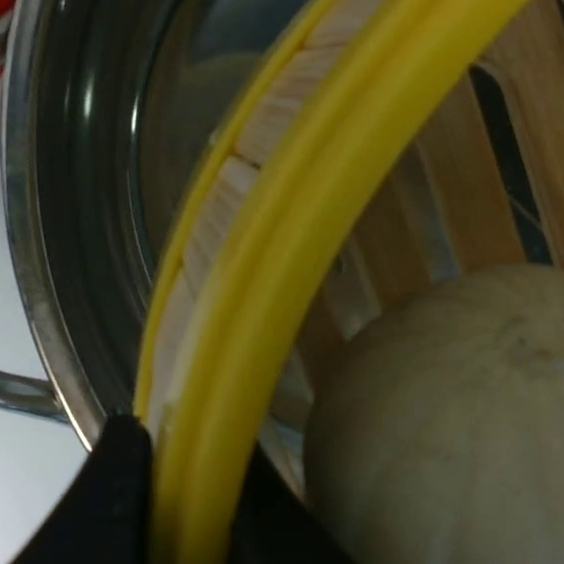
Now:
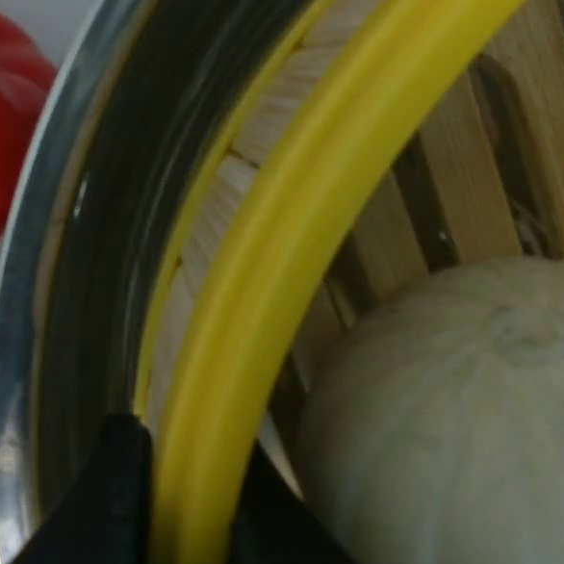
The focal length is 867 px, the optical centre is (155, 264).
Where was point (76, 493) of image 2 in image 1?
on the gripper
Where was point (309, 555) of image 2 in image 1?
on the gripper
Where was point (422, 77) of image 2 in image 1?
moved
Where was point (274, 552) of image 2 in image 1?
on the gripper
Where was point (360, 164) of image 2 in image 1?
moved
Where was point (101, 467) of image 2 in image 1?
on the gripper
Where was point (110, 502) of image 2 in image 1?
on the gripper
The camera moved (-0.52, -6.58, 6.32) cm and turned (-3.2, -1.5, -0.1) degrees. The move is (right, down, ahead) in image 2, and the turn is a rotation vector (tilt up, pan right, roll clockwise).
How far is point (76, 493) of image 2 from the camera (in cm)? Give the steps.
In image 1: it moves with the camera, so can't triangulate
Depth by eye ≈ 9.4 cm
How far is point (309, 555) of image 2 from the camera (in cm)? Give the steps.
In image 1: it moves with the camera, so can't triangulate
Depth by eye ≈ 8.1 cm
